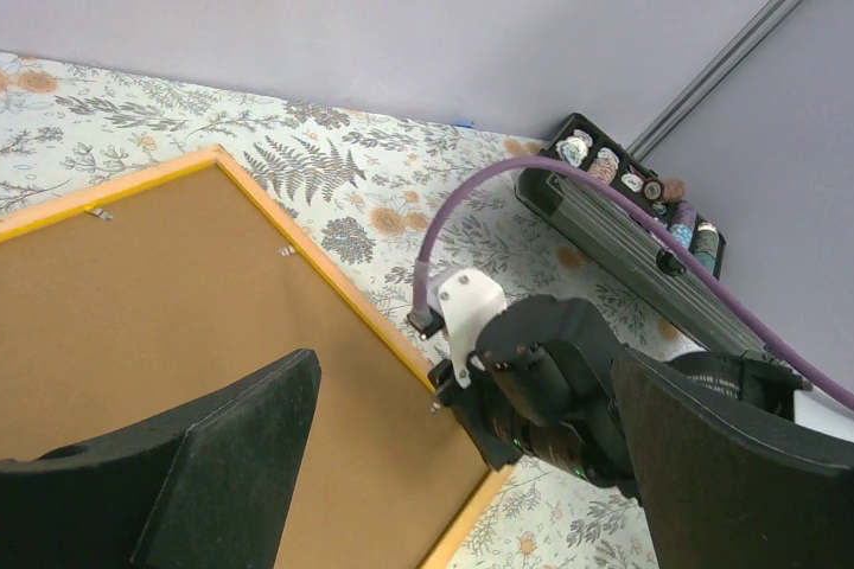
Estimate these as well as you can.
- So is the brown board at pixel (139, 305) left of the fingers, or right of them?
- Left.
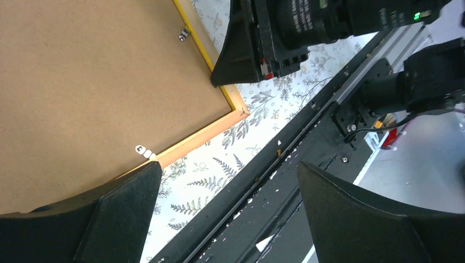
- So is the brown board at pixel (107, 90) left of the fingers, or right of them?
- Left.
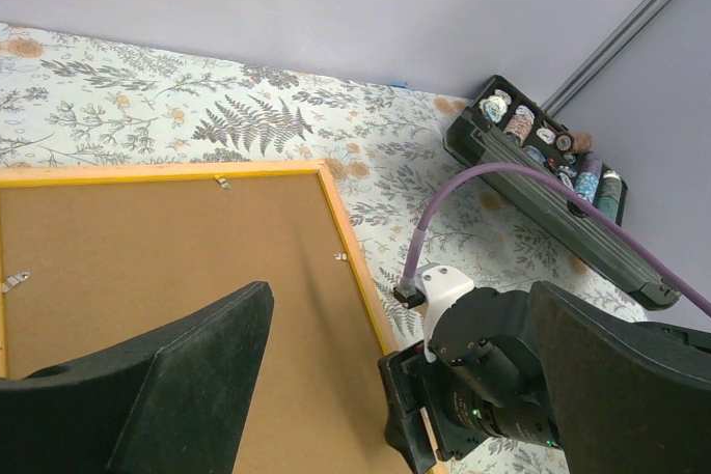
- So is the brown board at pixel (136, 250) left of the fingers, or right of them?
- Left.
